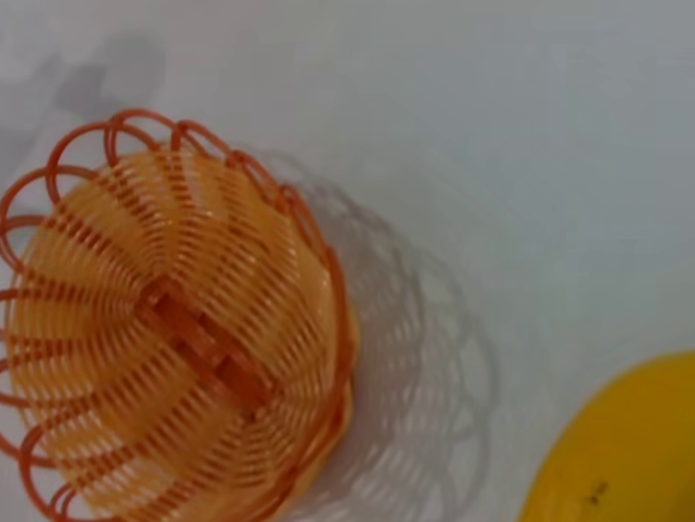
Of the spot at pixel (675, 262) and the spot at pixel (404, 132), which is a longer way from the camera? The spot at pixel (404, 132).
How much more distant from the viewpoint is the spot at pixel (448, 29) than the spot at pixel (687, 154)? Approx. 0.070 m.
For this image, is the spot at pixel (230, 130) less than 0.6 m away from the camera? Yes.
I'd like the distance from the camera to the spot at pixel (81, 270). Approx. 0.340 m.
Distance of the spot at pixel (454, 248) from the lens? Approx. 0.280 m.
